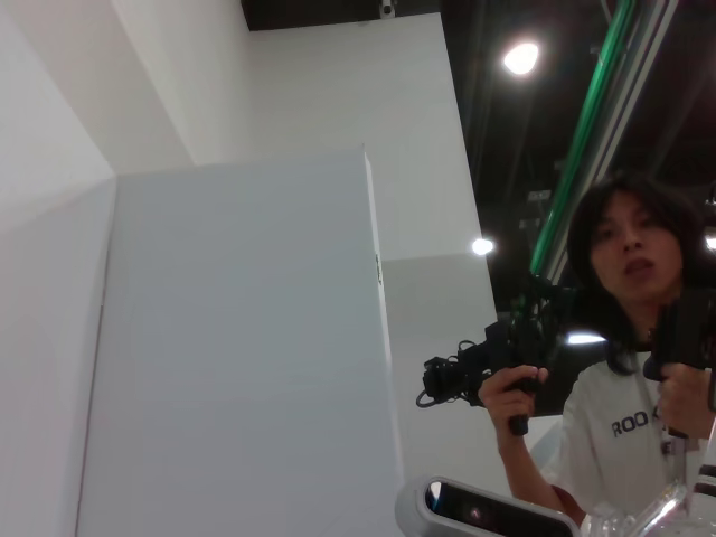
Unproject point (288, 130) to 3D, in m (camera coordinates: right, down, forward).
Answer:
(-0.220, -0.498, 2.396)

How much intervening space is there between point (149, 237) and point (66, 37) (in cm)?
29.3

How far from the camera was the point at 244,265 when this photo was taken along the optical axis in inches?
37.23

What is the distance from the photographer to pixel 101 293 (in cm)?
94.8

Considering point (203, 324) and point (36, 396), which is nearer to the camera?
point (36, 396)

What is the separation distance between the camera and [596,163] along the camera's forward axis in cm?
358.0

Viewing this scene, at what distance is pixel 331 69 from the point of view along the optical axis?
2.519 meters

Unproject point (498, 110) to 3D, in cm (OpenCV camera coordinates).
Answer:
(93.5, -102.5, 433.2)

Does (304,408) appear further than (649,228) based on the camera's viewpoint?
No

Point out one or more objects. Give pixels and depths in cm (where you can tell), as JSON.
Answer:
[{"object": "person", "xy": [633, 369], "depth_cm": 101.4}, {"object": "glasses", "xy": [662, 512]}]

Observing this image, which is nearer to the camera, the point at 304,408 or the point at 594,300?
the point at 304,408

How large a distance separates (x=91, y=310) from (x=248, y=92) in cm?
166.6

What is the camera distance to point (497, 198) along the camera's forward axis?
5.247 m

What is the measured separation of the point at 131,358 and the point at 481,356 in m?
0.467

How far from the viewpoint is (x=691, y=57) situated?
124.65 inches

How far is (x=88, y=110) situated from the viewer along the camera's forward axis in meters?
0.988

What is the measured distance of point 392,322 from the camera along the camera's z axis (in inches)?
83.44

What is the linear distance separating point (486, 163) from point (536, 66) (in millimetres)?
985
